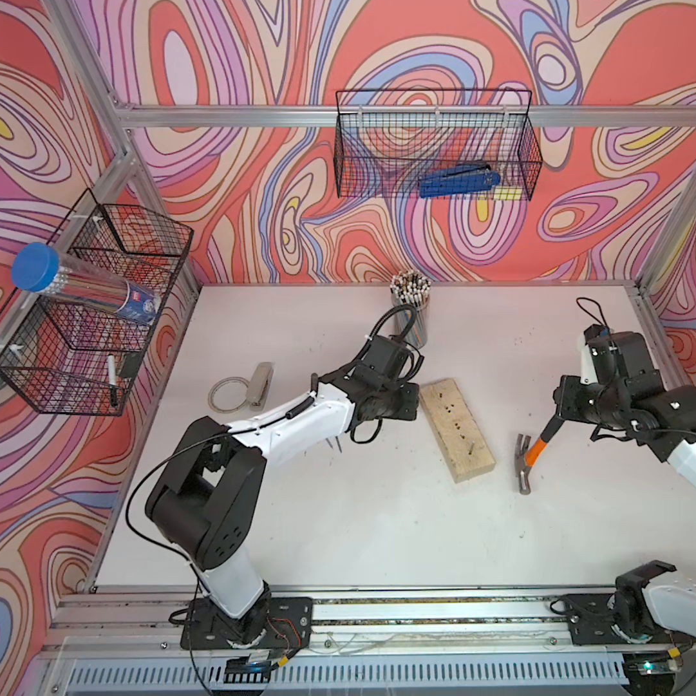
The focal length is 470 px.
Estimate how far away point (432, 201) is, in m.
1.095
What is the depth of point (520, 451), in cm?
89.6
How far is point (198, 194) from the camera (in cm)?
105.8
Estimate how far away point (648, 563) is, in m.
0.700
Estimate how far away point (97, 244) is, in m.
0.822
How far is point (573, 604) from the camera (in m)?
0.746
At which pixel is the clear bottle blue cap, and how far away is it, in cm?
(38, 266), 63.0 cm
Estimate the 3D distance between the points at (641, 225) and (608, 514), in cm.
67.5
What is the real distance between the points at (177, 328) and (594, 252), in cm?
107.6
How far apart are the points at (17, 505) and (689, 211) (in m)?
1.388
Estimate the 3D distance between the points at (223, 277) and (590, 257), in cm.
96.1
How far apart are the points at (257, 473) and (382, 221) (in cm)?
78.5
